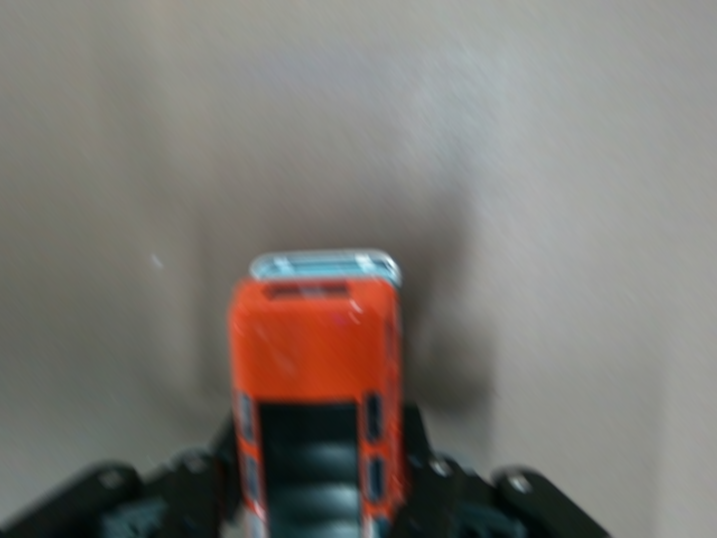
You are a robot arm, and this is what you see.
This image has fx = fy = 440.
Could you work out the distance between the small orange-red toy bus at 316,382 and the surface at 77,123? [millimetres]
129 millimeters.
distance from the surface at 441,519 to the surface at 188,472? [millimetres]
66 millimeters.
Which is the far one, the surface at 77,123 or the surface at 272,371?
The surface at 77,123.
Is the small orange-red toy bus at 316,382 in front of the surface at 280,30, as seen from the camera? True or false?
True.
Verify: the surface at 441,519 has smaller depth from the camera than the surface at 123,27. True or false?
True.
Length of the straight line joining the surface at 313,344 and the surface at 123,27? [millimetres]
129 millimeters.
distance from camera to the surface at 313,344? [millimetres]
108 millimeters.
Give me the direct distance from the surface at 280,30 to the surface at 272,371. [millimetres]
111 millimeters.
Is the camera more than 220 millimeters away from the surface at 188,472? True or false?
False.
